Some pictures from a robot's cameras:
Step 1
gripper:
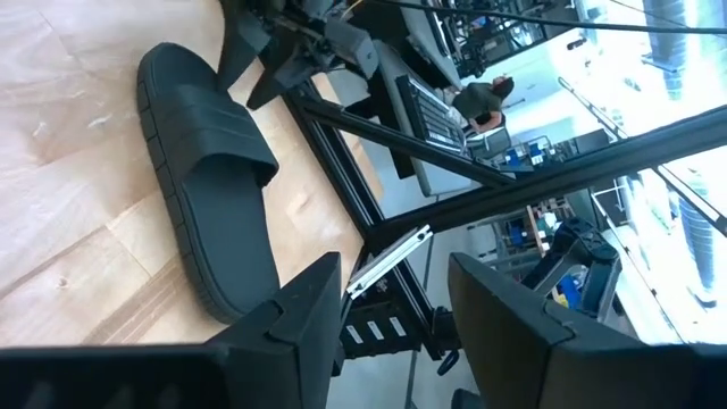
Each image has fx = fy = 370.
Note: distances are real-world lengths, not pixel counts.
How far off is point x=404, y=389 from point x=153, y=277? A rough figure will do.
approx. 2265 mm
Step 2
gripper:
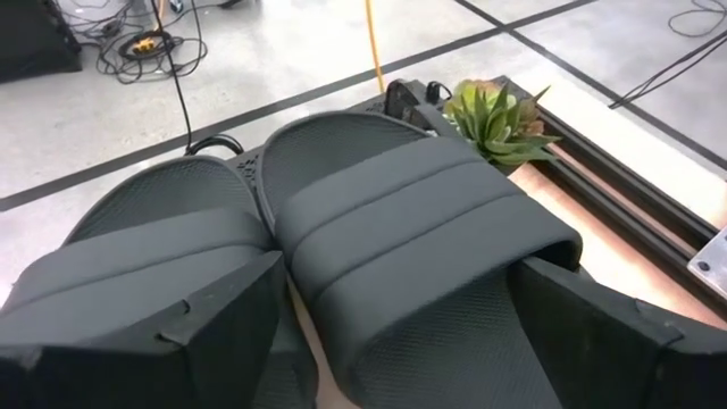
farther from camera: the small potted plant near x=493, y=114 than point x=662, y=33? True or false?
false
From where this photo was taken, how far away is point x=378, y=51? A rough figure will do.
approx. 2129 mm
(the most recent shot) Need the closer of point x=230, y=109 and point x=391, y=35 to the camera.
point x=230, y=109
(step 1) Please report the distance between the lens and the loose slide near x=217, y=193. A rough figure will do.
approx. 303 mm
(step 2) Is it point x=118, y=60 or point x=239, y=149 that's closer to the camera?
point x=239, y=149
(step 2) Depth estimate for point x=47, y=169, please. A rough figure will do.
approx. 1446 mm
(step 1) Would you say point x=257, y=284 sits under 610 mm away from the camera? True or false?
true
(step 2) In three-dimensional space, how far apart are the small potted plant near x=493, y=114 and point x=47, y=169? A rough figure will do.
approx. 1779 mm
